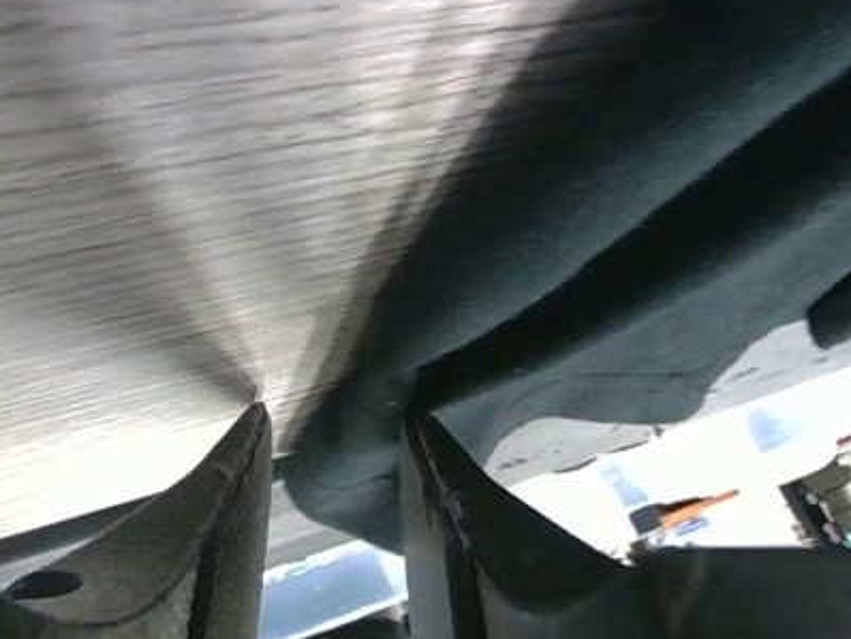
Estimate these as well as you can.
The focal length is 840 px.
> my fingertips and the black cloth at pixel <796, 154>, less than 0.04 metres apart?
No
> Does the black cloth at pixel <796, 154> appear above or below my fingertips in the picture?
Above
